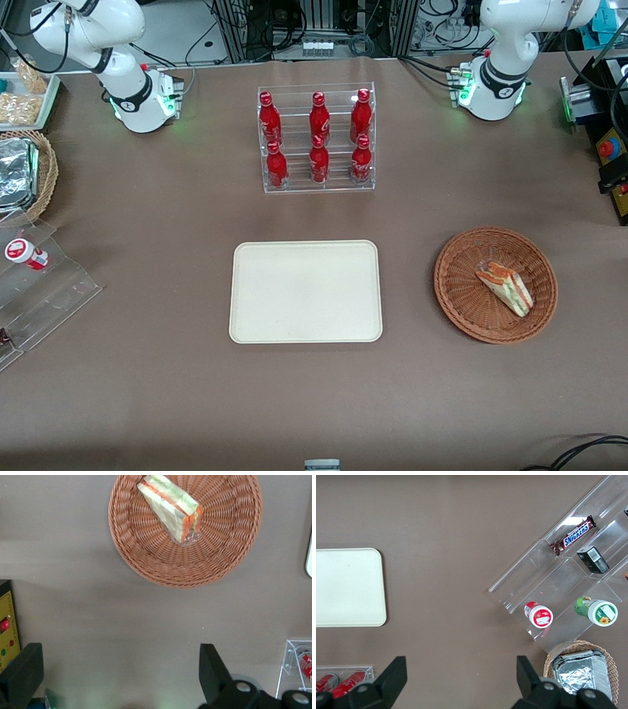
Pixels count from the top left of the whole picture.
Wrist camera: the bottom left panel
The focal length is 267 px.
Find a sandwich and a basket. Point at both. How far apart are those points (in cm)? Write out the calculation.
Sandwich: at (169, 515), depth ≈ 45.6 cm
Basket: at (127, 545), depth ≈ 53.9 cm
Gap across the image ≈ 9.0 cm
Depth gap = 53.9 - 45.6 = 8.3 cm
Total distance = sqrt(gap across the image^2 + depth gap^2) = sqrt(9.0^2 + 8.3^2) = 12.2 cm
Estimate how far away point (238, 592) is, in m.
0.603
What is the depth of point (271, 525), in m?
0.563
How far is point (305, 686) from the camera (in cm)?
59.1
